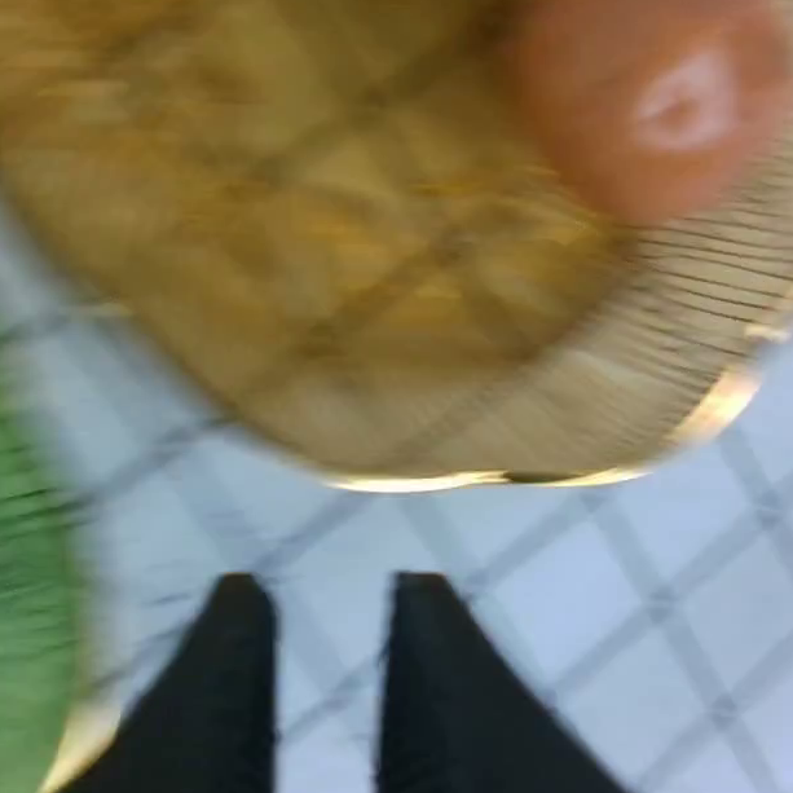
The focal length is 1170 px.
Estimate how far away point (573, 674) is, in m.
0.335
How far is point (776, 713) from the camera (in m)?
0.364
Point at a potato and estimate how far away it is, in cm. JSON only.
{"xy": [651, 71], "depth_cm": 26.9}
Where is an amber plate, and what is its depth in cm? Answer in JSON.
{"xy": [280, 212], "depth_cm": 29.3}
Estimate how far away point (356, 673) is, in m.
0.310
